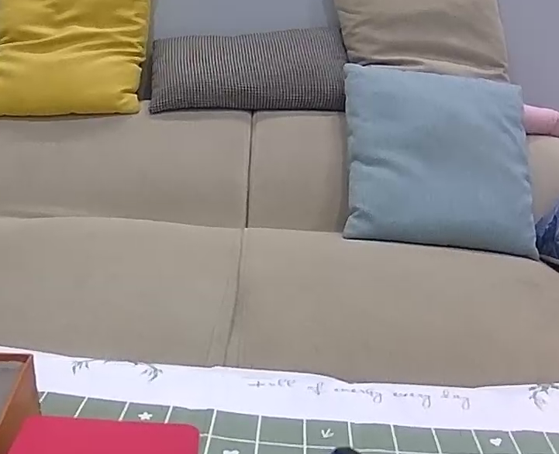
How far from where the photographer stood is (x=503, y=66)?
1423 mm

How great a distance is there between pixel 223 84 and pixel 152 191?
31.7cm

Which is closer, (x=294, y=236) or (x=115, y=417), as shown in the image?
(x=115, y=417)

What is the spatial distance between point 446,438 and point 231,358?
29.9 cm

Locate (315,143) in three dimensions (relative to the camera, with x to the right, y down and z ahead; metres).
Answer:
(0.087, -0.195, 1.355)

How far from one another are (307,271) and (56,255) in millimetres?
456

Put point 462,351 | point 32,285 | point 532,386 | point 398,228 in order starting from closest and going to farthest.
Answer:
point 532,386 → point 462,351 → point 32,285 → point 398,228

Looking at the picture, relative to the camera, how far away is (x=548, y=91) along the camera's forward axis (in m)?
1.520

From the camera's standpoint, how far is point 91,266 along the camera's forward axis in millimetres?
975

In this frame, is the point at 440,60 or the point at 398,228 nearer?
the point at 398,228

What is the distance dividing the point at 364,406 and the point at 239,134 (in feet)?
2.898

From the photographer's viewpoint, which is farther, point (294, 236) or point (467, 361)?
point (294, 236)

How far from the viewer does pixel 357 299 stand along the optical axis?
91.0cm

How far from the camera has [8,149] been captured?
4.395ft

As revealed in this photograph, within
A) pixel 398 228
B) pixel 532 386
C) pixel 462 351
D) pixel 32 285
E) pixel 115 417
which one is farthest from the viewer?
pixel 398 228

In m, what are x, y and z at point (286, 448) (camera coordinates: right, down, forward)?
(0.012, 0.210, 0.531)

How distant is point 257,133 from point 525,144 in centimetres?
64.4

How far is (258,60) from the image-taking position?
55.23 inches

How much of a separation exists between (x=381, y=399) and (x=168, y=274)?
1.496ft

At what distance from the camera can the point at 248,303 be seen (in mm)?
881

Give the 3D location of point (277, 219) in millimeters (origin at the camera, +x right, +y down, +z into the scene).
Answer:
(-3, -17, 1344)

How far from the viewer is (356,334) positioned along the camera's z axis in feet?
2.627

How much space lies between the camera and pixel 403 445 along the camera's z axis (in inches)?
21.61
